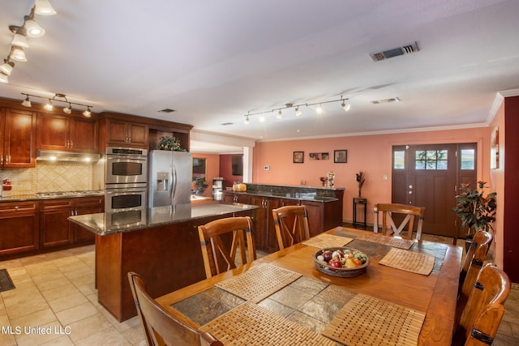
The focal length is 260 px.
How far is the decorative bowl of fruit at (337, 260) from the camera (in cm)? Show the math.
Edge pixels: (313, 261), (369, 261)
Actual span ≈ 30.9 cm
Span in the image = 369 − 313 = 56 px
Distance = focal length × actual span / span in the image = 260 × 30.9 / 56 = 143.5 cm
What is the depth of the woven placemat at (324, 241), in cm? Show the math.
Edge pixels: (302, 242), (352, 238)
Actual span ≈ 39.0 cm
Span in the image = √((352 − 302)² + (242 − 238)²) = 50 px
Distance = focal length × actual span / span in the image = 260 × 39.0 / 50 = 202.8 cm
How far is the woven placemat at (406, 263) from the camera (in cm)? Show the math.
Edge pixels: (384, 256), (433, 267)
Actual span ≈ 31.3 cm
Span in the image = √((433 − 384)² + (267 − 256)²) = 50 px
Distance = focal length × actual span / span in the image = 260 × 31.3 / 50 = 162.8 cm
